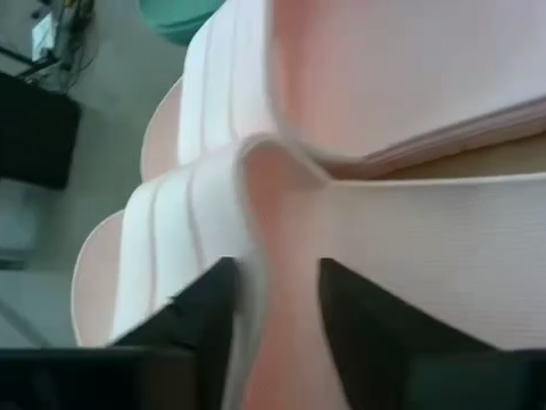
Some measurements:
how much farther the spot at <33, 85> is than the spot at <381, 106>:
1.947 meters
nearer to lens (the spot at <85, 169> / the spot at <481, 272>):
the spot at <481, 272>
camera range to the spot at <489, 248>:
0.104 meters
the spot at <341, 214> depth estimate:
0.126 meters
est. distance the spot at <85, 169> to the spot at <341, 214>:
2.380 meters
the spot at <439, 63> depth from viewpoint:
0.128 meters
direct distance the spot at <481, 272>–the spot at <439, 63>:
0.071 meters
